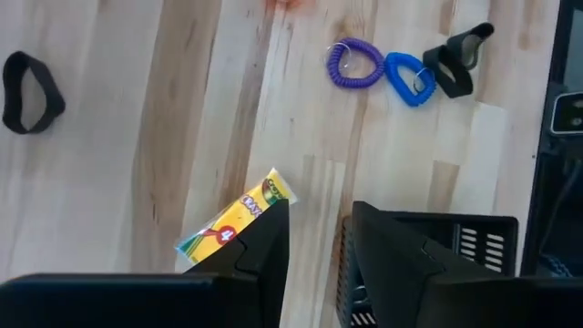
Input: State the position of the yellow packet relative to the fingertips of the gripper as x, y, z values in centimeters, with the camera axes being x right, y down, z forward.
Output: (-5.9, 2.6, 11.4)
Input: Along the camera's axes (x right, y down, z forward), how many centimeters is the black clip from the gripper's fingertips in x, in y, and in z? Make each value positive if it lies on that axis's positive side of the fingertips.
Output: (15.2, -12.3, 17.3)
